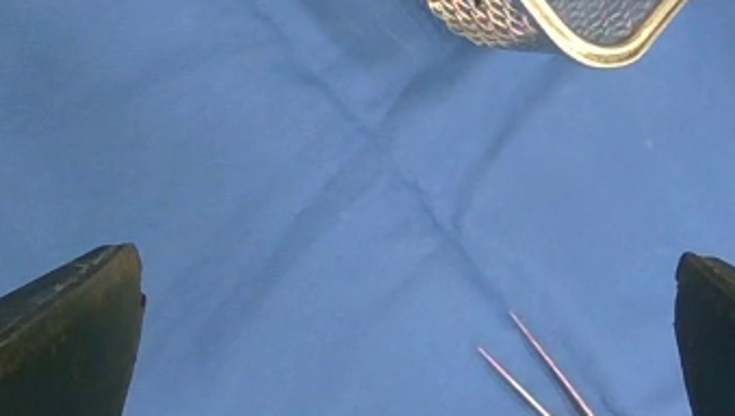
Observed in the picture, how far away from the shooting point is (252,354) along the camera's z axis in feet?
0.984

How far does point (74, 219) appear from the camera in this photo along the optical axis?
272mm

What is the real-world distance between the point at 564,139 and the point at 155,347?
162 millimetres

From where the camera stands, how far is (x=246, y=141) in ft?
0.953

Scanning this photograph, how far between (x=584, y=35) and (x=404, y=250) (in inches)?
3.67

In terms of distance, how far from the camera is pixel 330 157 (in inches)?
11.95

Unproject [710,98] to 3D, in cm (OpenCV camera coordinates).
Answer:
(14.0, -4.5, 37.3)

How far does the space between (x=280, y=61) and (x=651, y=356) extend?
0.194 m

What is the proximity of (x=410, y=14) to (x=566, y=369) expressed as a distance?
0.483 feet

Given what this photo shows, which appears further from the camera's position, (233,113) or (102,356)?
(233,113)

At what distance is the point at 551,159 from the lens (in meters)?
0.341

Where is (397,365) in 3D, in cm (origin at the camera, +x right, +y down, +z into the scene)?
(1.1, 5.3, 32.3)

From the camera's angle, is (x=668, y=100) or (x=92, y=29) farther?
(x=668, y=100)

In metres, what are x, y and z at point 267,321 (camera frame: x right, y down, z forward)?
(-0.031, 0.036, 0.301)

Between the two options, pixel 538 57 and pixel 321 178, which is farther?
pixel 538 57

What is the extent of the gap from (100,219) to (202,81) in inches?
1.98

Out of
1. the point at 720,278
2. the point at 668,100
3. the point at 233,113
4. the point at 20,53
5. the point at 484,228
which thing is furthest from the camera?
the point at 668,100

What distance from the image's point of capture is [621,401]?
36.9 cm

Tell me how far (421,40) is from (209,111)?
0.077 meters

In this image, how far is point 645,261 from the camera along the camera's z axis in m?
0.367

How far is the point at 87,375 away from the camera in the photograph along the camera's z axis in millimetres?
130

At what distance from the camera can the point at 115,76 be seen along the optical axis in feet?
0.892

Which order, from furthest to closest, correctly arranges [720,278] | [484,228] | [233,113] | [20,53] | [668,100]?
1. [668,100]
2. [484,228]
3. [233,113]
4. [20,53]
5. [720,278]
